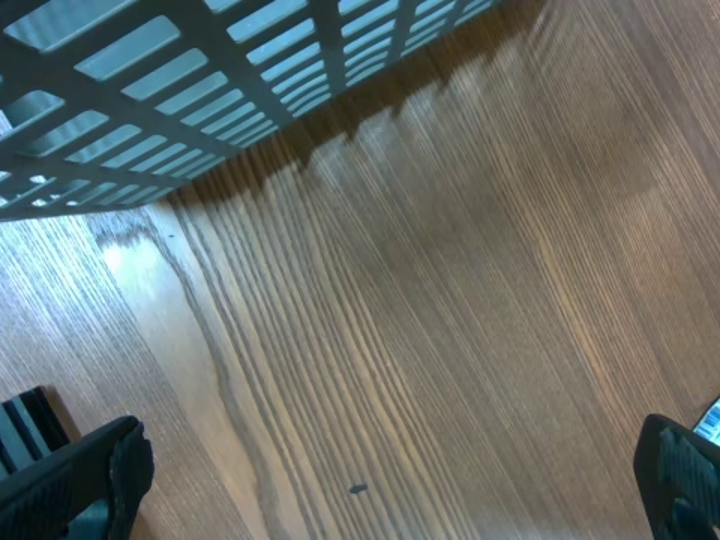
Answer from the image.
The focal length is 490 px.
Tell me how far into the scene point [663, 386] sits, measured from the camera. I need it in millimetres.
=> The camera is 335 millimetres from point [663, 386].
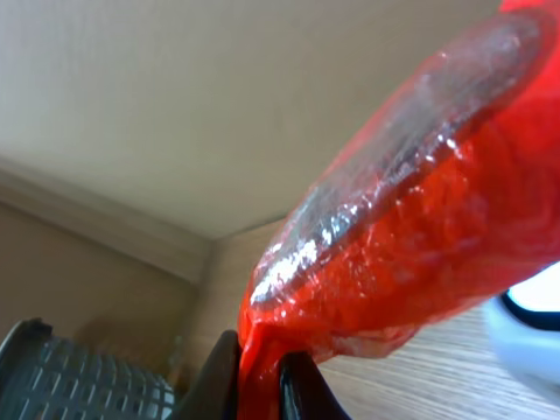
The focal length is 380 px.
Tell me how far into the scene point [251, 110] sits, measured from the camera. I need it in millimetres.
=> The camera is 335 millimetres from point [251, 110].
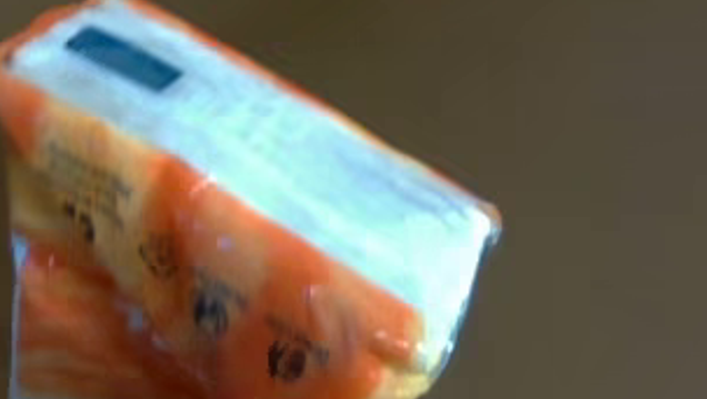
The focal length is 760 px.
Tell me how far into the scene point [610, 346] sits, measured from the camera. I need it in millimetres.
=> The camera is 537 millimetres from point [610, 346].
